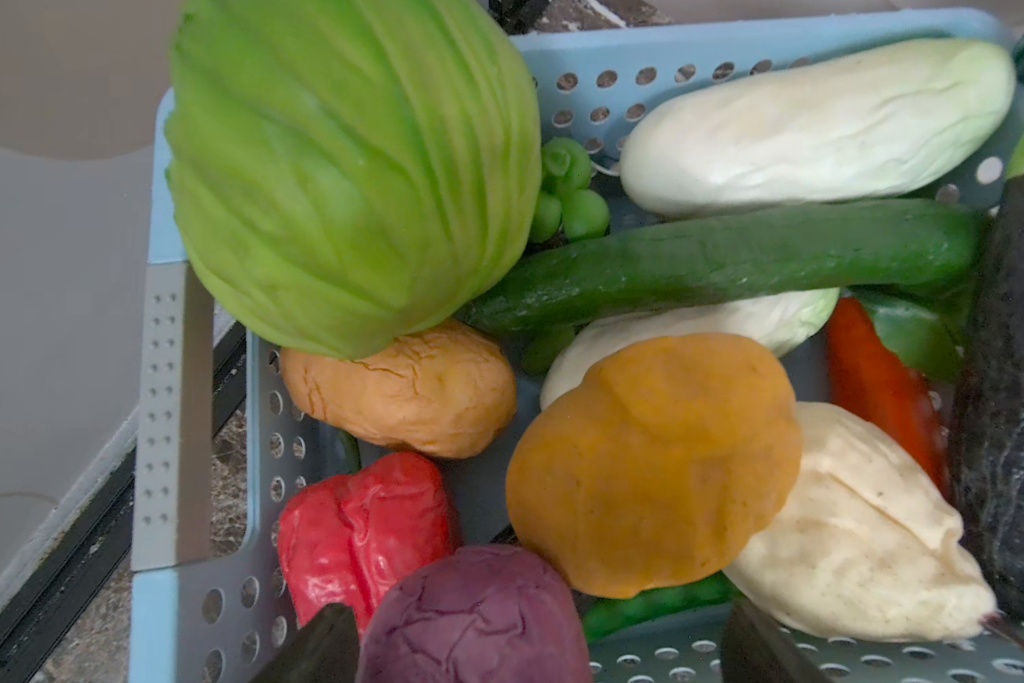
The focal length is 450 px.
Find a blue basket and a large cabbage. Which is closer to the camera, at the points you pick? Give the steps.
Blue basket: at (211, 608), depth ~ 12.5 cm
Large cabbage: at (355, 172), depth ~ 8.7 cm
Comparison: 8.7 < 12.5
Answer: large cabbage
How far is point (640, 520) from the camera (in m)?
0.111
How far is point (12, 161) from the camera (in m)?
0.147
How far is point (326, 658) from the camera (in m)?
0.081
